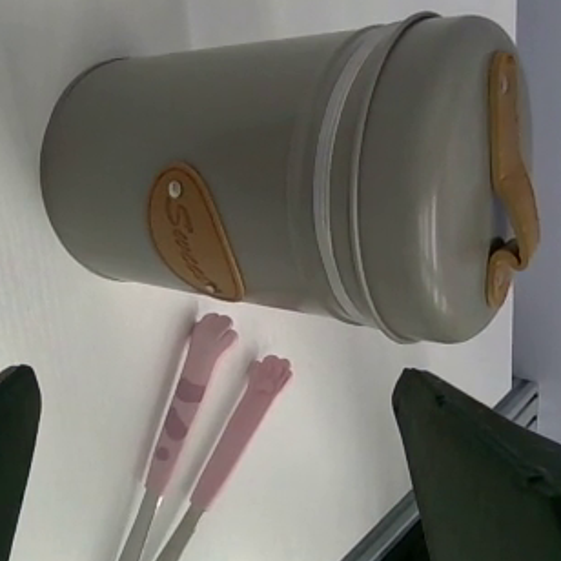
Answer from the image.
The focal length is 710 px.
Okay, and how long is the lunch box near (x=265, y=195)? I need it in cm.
19.1 cm
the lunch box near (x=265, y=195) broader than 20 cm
no
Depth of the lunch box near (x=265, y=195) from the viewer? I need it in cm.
22.5 cm
